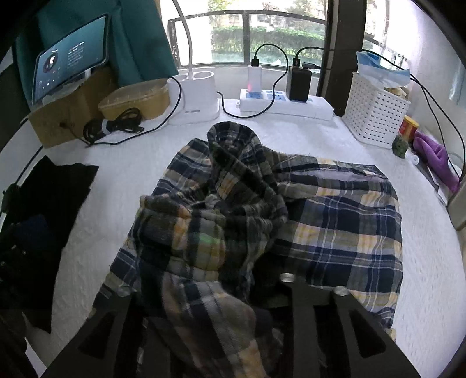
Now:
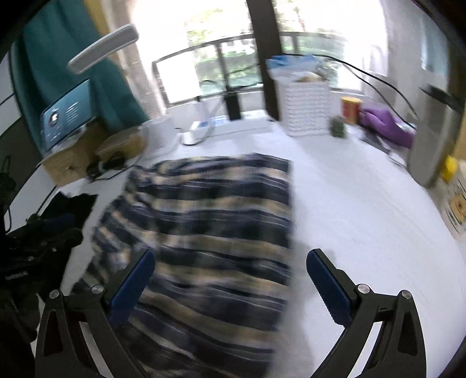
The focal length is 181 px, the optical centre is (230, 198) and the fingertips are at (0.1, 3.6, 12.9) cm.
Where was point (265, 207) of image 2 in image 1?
[395, 250]
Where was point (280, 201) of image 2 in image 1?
[399, 241]
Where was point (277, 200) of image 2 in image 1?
[399, 240]
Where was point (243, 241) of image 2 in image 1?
[378, 294]
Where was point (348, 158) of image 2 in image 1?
[410, 184]
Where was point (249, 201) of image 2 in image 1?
[387, 242]
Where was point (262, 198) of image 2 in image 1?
[394, 240]
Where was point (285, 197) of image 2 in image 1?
[400, 235]
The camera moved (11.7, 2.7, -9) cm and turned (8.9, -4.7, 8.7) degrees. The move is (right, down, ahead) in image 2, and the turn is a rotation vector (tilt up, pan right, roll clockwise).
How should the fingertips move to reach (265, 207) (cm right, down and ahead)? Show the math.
Match in image 1: (395, 250)
Lens distortion: too large to triangulate
Depth ~ 18.1 cm
Right of the camera = (x - centre x) * depth / focal length = (265 - 230) * 18.1 / 181 = 3.5 cm
Down from the camera = (y - centre y) * depth / focal length = (207 - 198) * 18.1 / 181 = 0.9 cm
From the fingertips = (right, down, depth) - fingertips = (3.5, 0.9, 18.1) - (0.1, 3.6, 12.9) = (3.4, -2.7, 5.2) cm
Between the fingers? no
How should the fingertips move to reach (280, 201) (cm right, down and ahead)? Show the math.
Match in image 1: (399, 241)
Lens distortion: too large to triangulate
Depth ~ 18.6 cm
Right of the camera = (x - centre x) * depth / focal length = (280 - 230) * 18.6 / 181 = 5.1 cm
Down from the camera = (y - centre y) * depth / focal length = (201 - 198) * 18.6 / 181 = 0.3 cm
From the fingertips = (right, down, depth) - fingertips = (5.1, 0.3, 18.6) - (0.1, 3.6, 12.9) = (5.0, -3.3, 5.7) cm
Between the fingers? no
